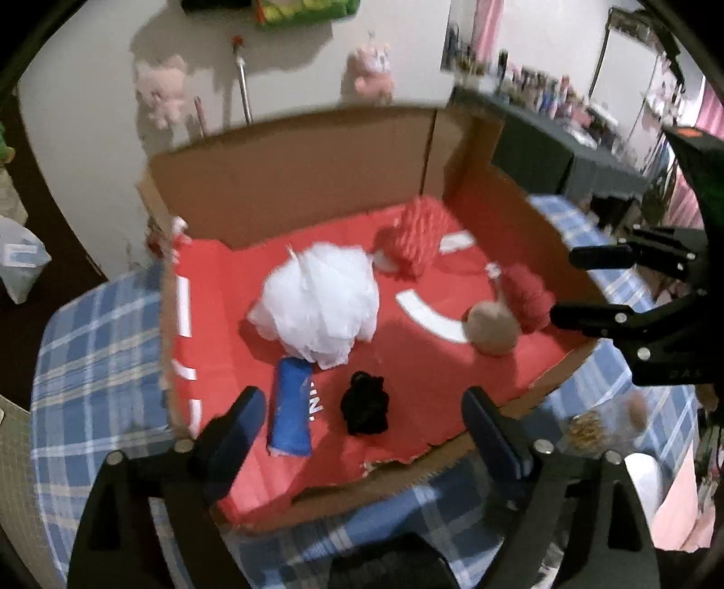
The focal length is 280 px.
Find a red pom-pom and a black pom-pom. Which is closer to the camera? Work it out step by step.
Red pom-pom: at (527, 297), depth: about 24.2 cm
Black pom-pom: at (365, 404), depth: about 18.3 cm
Compare the depths: 18.3 < 24.2
Closer to the camera: black pom-pom
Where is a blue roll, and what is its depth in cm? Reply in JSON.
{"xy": [292, 408], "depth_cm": 18.7}
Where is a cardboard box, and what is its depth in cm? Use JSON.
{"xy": [290, 181], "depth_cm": 24.5}
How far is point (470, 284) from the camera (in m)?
0.280
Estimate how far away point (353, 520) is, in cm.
15.9
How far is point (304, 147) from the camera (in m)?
0.220
